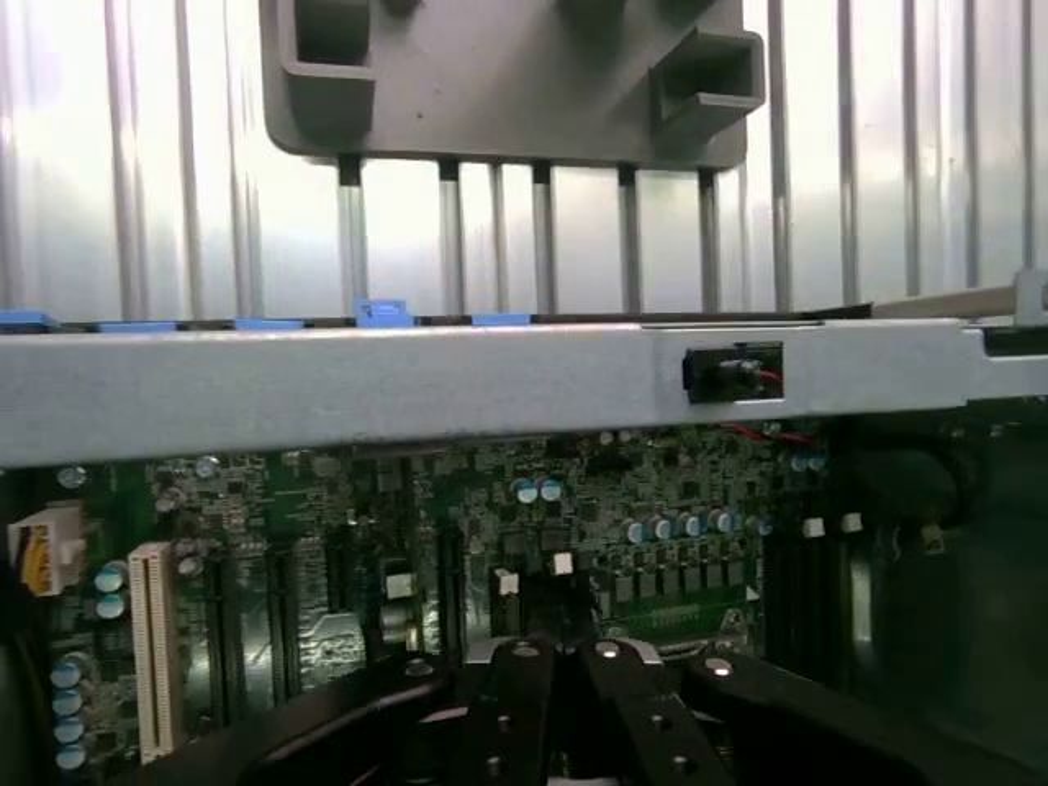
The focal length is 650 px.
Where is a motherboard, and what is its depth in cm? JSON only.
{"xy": [208, 585], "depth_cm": 22.3}
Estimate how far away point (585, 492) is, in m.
0.26
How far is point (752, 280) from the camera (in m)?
0.30
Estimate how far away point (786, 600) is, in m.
0.29
